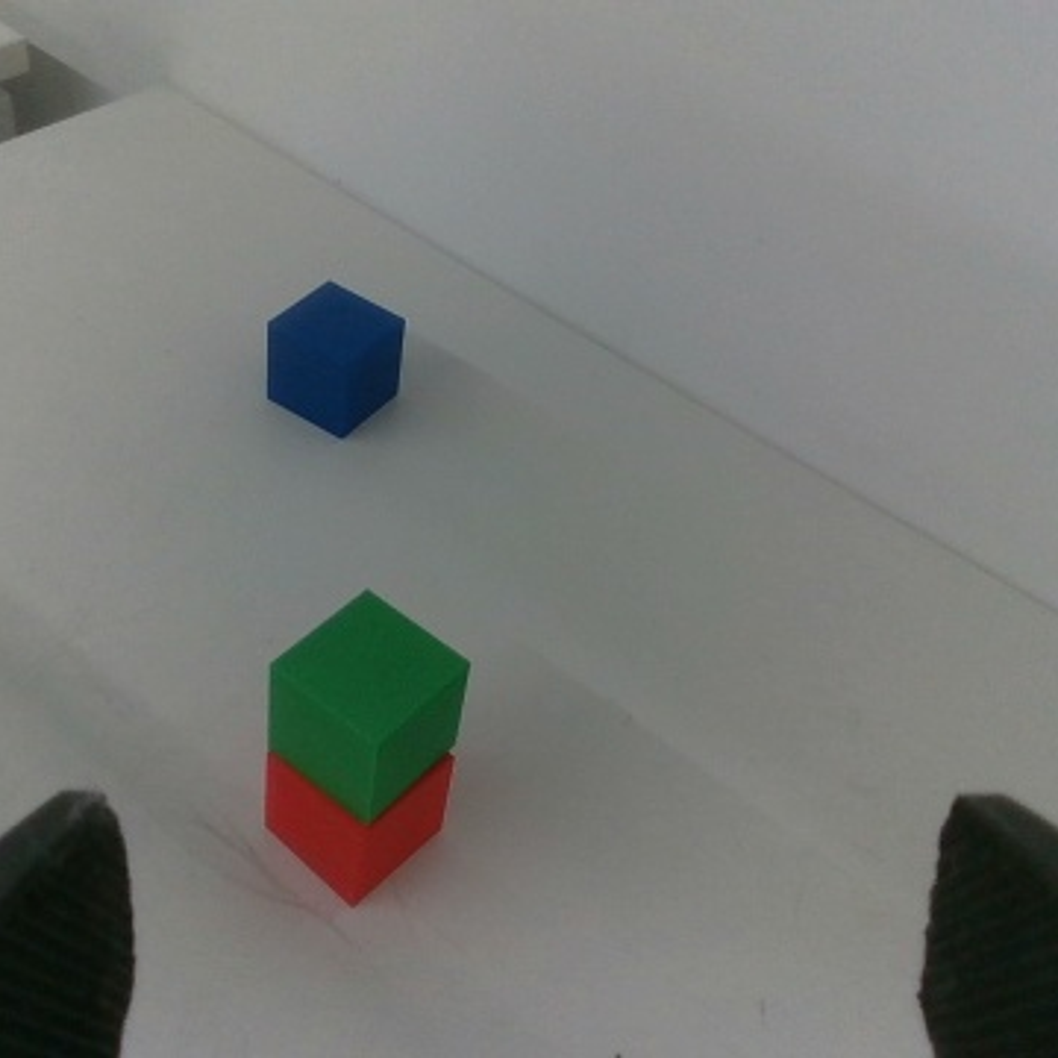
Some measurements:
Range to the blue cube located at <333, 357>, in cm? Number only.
67
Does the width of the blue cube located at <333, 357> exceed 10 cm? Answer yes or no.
No.
